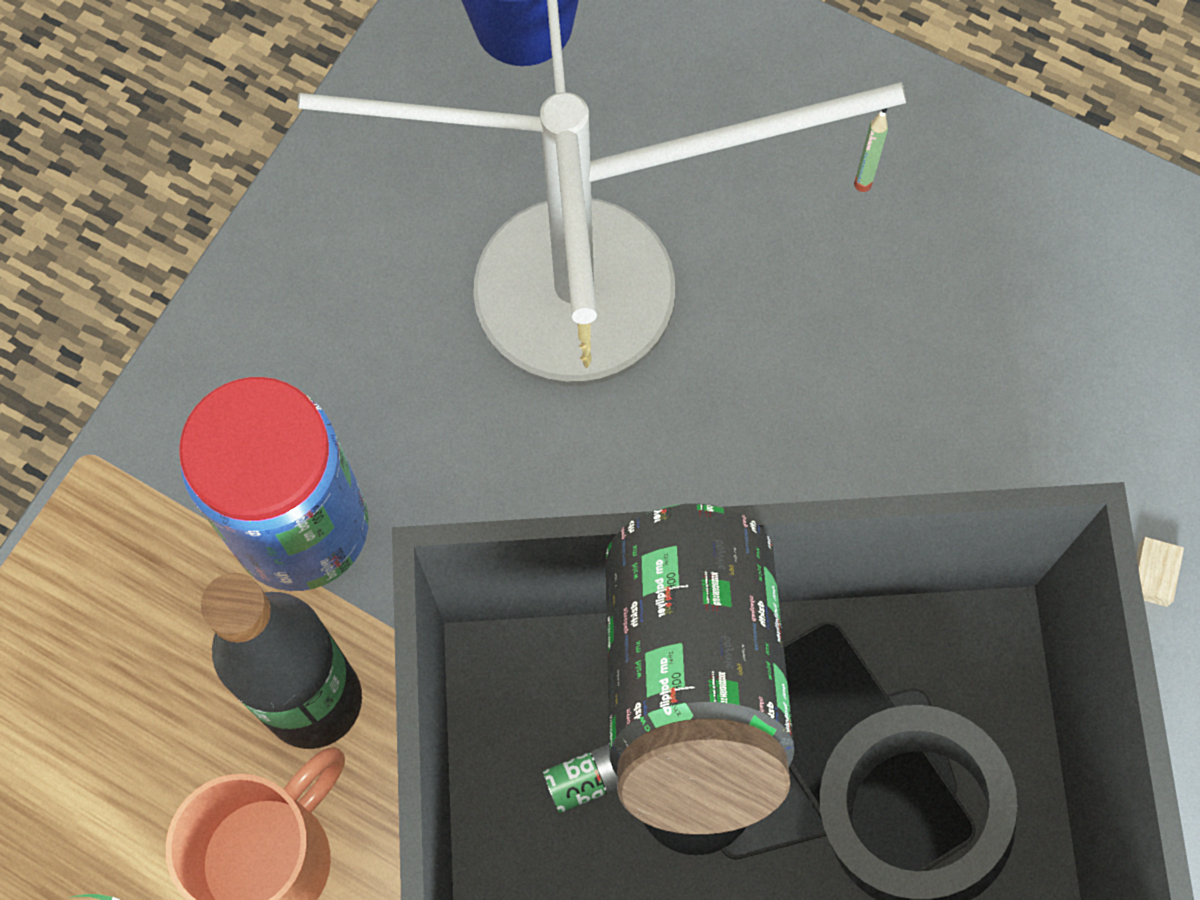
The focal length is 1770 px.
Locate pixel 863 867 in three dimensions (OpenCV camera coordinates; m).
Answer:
(0.141, 0.223, 0.944)

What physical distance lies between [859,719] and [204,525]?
1.362 feet

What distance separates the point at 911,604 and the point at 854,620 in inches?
1.43

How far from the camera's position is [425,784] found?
0.895 meters

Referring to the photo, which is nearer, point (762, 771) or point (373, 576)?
point (762, 771)

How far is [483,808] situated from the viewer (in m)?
1.031

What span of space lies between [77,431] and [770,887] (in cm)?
108.6

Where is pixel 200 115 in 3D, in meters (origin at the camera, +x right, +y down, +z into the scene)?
(-0.444, -0.372, 1.969)

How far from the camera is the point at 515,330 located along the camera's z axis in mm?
1119

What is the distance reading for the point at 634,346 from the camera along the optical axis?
3.656 ft

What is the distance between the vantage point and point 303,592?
107.8 cm

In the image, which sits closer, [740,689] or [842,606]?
[740,689]

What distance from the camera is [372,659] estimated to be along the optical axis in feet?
3.491

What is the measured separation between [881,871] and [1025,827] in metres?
0.128

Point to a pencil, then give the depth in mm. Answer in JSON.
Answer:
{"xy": [871, 153], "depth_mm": 989}

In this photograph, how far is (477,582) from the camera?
984 millimetres

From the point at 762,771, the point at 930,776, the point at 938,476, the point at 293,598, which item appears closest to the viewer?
the point at 762,771

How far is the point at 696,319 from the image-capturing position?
1.135 meters
